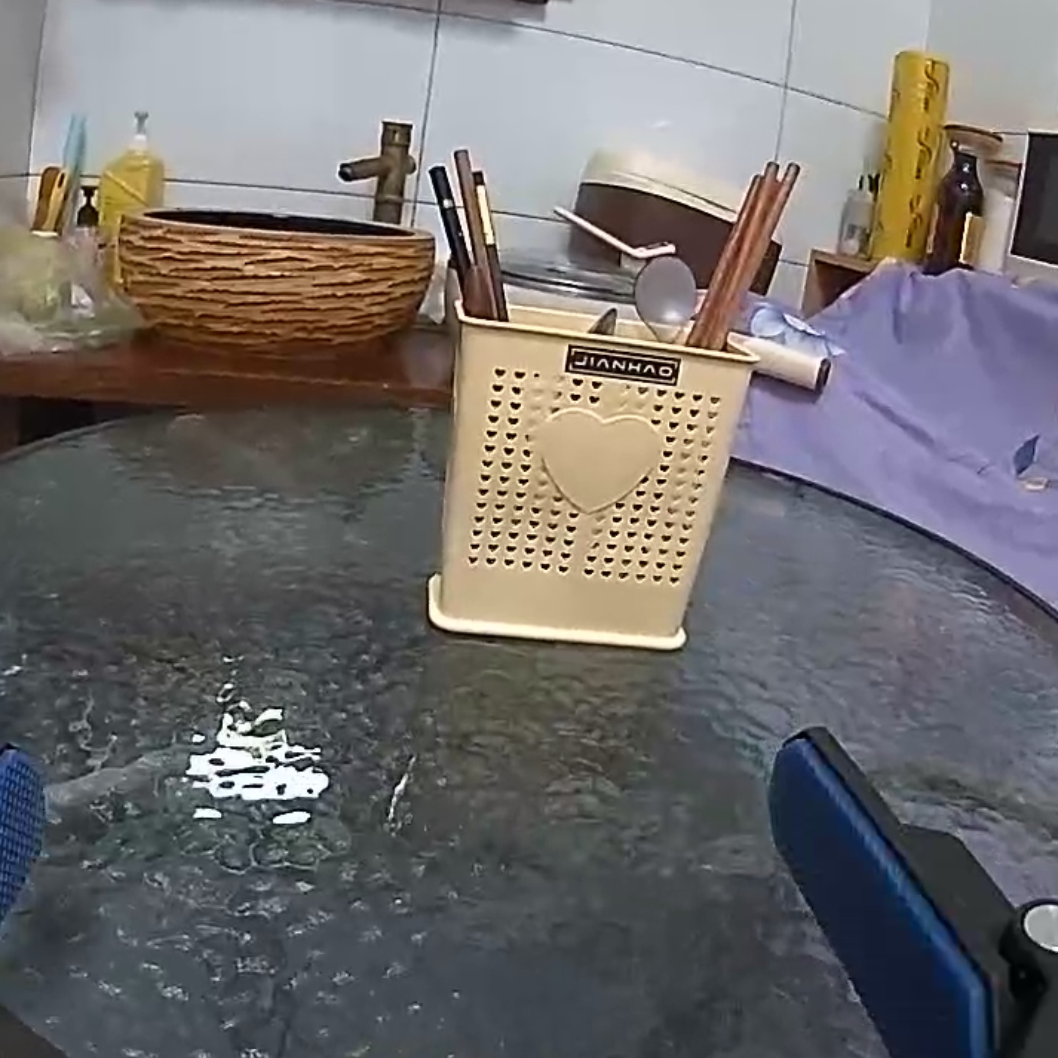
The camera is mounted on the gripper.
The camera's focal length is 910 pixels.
In the real world, how wide is the cream plastic utensil holder at [583, 485]? (Unit: millimetres) Tell me briefly. I'd put it at 133 millimetres.
How far away from the viewer does the metal spoon at [665, 296] sit? (Unit: millimetres) Tell me briefly. The camera is 455 millimetres from the metal spoon at [665, 296].
I'd like to know the distance between the cream plastic utensil holder at [583, 485] and the metal spoon at [665, 296]. (Unit: millimetres) Tell me briefly. Just about 115 millimetres.
depth of the cream plastic utensil holder at [583, 485]
(Unit: millimetres) Tell me briefly. I'd estimate 424 millimetres.
